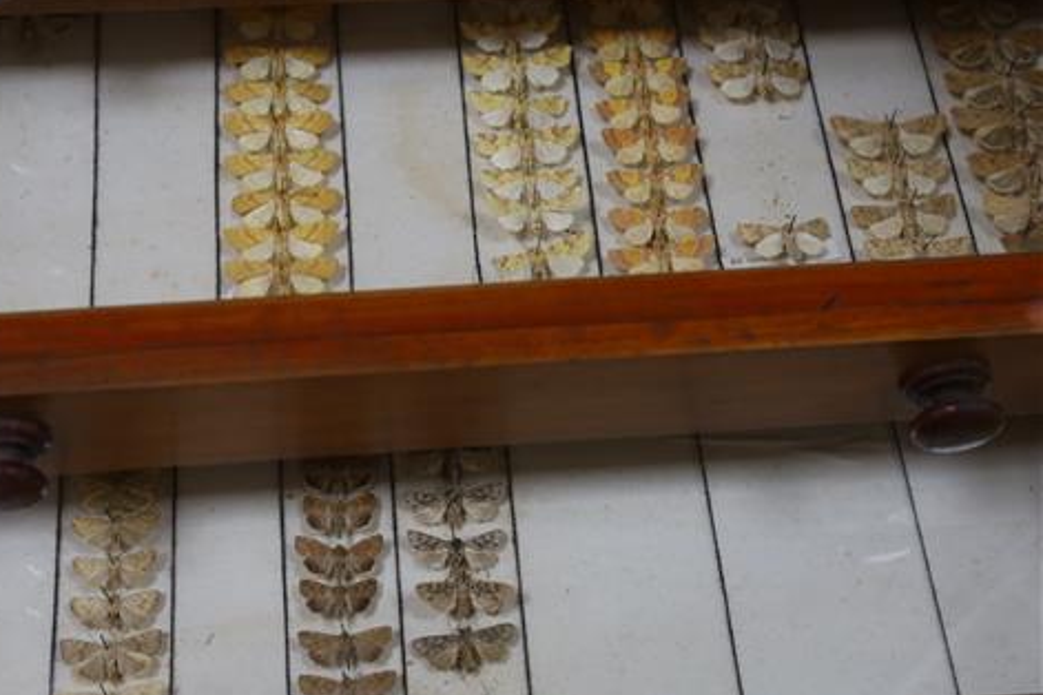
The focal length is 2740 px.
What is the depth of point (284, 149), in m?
0.844
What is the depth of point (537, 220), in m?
0.840
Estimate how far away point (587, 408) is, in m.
0.795
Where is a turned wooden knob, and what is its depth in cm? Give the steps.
Pixel: (953, 408)
Edge pixels: (928, 366), (977, 448)
Size in the image = √((977 - 928)² + (448 - 366)²) = 96 px
True size ≈ 2.7 cm
Distance = focal length · true size / size in the image = 2740 · 2.7 / 96 = 77.1 cm
